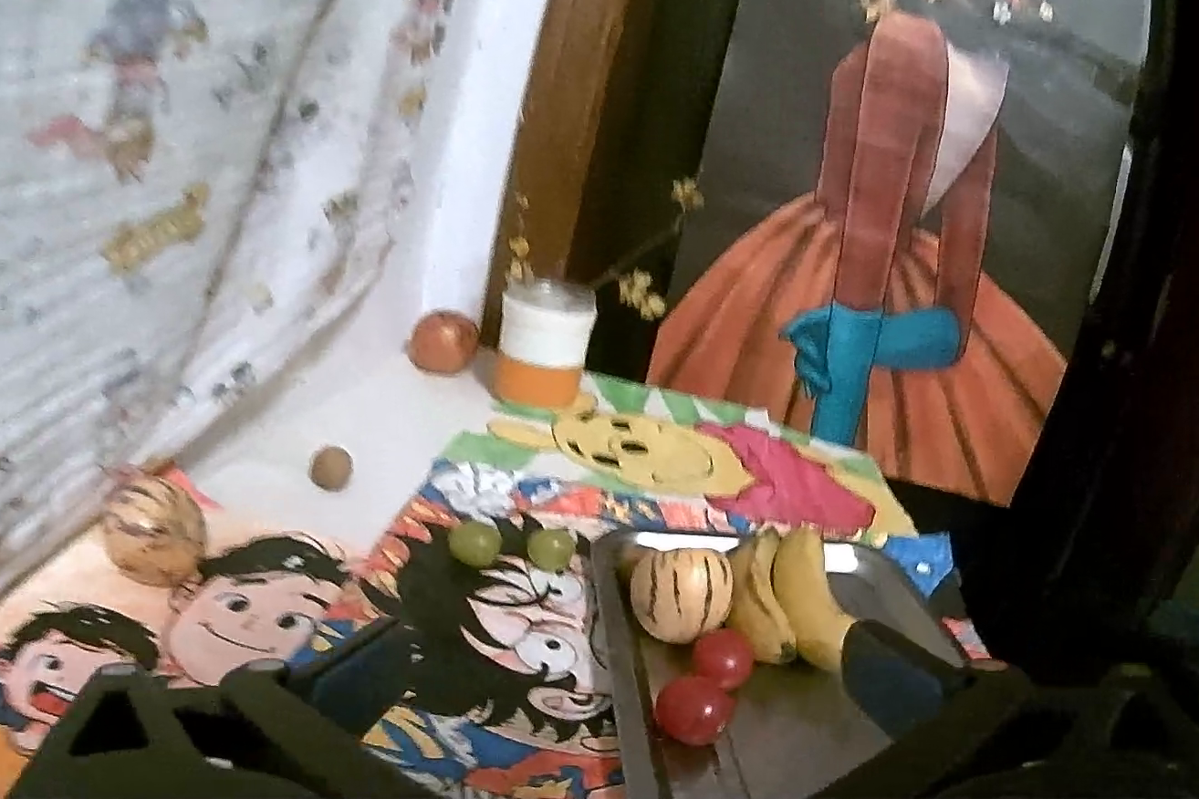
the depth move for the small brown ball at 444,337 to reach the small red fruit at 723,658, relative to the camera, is closer
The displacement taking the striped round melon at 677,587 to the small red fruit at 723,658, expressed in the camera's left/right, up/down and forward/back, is 20 millimeters right, 31 millimeters down and 13 millimeters back.
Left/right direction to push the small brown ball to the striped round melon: right.
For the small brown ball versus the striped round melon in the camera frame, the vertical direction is up.
